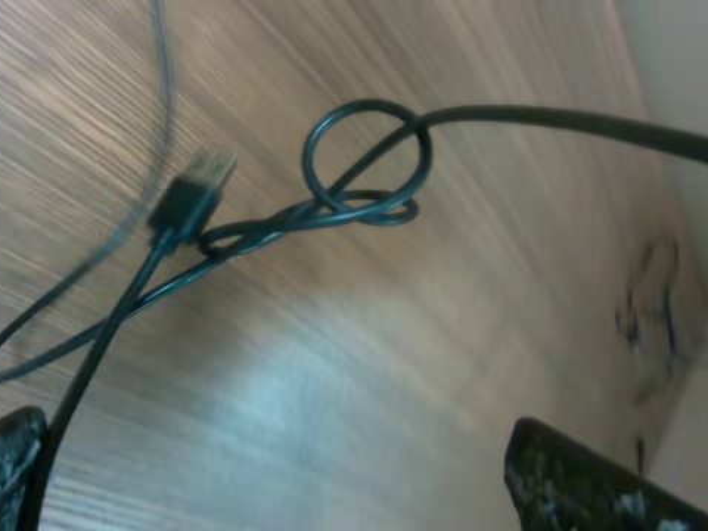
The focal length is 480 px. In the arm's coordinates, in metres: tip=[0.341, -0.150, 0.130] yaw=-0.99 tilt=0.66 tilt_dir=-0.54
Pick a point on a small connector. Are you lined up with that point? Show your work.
Small connector: at (188, 204)
Going straight down, the gripper lands at: (94, 291)
Offset right in the picture ≈ 0.045 m
Offset up in the picture ≈ 0.037 m
Picture right, in the arm's axes = (cos(yaw), sin(yaw)) = (cos(-0.99), sin(-0.99)) = (0.549, -0.836)
Picture up, in the arm's axes = (-sin(yaw), cos(yaw)) = (0.836, 0.549)
Move = offset right × picture right + offset up × picture up = 0.045 × (0.549, -0.836) + 0.037 × (0.836, 0.549) = (0.056, -0.017) m
Goal = tip + move = (0.341, -0.150) + (0.056, -0.017) = (0.397, -0.167) m
Length of the move = √(0.056² + (-0.017)²) = 0.059 m
Lined up (within 0.02 m)? 0.059 ≥ 0.02, so no
